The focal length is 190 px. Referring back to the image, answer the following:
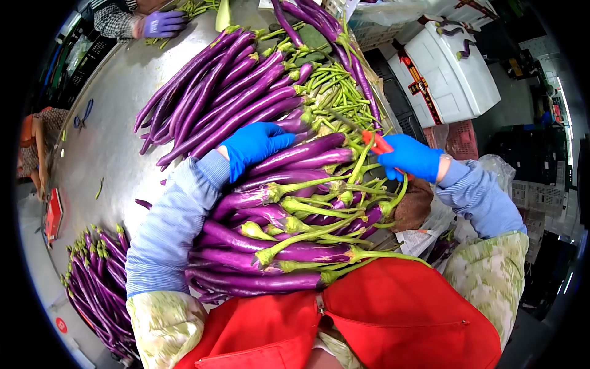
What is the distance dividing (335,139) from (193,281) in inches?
17.13

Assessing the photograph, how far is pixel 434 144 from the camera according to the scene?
1.032m

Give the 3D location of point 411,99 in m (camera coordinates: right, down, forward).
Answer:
(0.599, -0.471, 0.850)

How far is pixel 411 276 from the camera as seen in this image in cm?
22.0

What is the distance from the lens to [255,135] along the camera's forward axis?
0.849ft

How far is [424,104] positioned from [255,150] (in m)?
0.957

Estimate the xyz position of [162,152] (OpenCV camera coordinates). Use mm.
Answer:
(-361, -82, 375)

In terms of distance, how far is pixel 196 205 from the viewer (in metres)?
0.209

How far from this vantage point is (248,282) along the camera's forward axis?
0.258 m

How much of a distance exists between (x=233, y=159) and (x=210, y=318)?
0.228 metres

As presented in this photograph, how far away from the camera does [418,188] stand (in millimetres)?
402

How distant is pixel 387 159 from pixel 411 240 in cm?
26.0

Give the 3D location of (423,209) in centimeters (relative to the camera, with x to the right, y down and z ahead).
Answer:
(29.4, 6.2, 39.7)

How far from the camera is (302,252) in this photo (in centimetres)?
21.4

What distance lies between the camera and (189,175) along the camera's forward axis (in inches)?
8.00

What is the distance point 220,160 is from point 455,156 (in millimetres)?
2061

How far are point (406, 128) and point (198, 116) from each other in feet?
2.816

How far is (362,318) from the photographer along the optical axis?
153 mm
